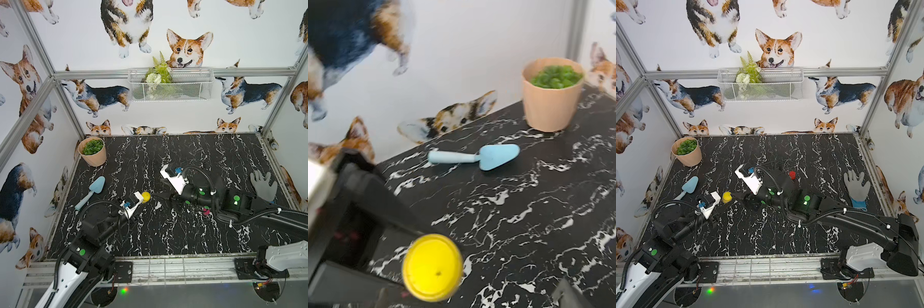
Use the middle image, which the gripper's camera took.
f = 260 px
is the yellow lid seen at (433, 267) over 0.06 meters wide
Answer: no
